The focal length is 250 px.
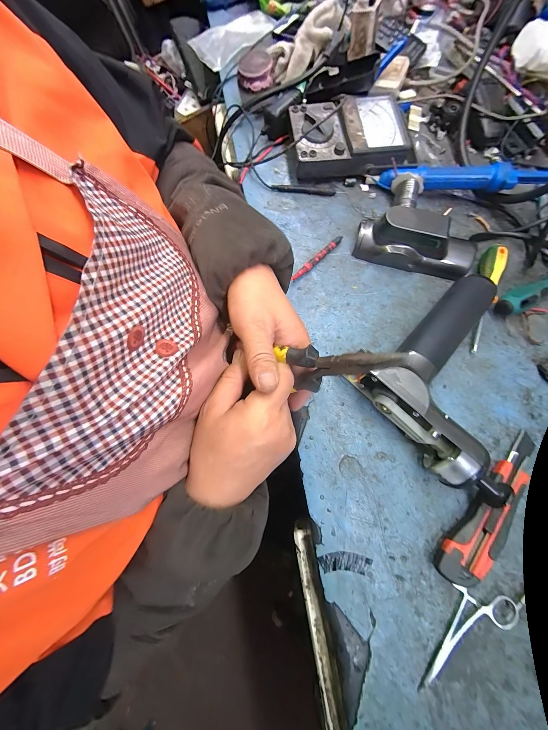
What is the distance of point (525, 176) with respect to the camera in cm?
34.0

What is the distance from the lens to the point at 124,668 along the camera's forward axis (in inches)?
8.48

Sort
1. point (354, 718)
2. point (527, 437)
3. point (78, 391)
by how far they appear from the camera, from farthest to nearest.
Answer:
point (527, 437) > point (354, 718) > point (78, 391)

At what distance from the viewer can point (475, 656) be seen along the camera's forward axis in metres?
0.25

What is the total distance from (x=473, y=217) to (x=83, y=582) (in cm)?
60.9

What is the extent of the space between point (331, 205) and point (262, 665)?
135.8 centimetres

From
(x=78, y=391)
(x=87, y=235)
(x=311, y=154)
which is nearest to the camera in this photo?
(x=78, y=391)

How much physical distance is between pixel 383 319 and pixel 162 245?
0.917 feet

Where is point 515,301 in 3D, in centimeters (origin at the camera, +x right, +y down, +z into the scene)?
(30.4, -8.0, 31.3)

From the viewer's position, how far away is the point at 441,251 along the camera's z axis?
0.33 meters

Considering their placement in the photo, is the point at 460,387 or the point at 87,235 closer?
the point at 87,235

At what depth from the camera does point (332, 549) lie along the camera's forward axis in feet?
0.89

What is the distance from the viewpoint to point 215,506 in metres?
0.21

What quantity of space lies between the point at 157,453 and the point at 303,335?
15.9 centimetres

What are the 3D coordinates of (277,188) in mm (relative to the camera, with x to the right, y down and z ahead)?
(5, -281, 394)

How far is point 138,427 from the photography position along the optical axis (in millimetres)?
158

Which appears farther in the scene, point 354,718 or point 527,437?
point 527,437

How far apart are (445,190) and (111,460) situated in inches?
21.16

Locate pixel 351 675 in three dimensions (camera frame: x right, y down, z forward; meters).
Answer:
(0.076, 0.305, 0.244)

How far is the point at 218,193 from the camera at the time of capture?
0.818ft

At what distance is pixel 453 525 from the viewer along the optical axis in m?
0.28

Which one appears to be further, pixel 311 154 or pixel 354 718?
pixel 311 154

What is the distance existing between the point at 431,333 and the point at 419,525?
216mm
